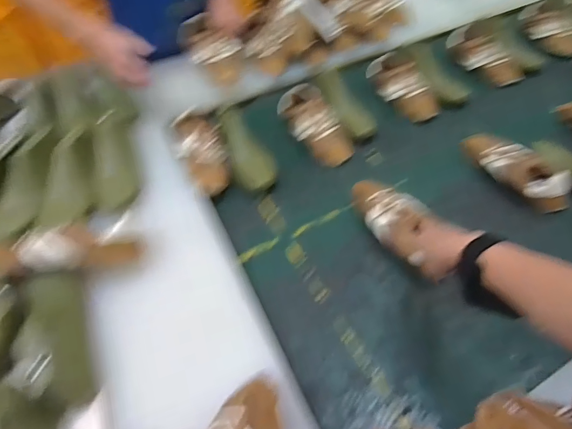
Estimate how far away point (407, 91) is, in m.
0.996
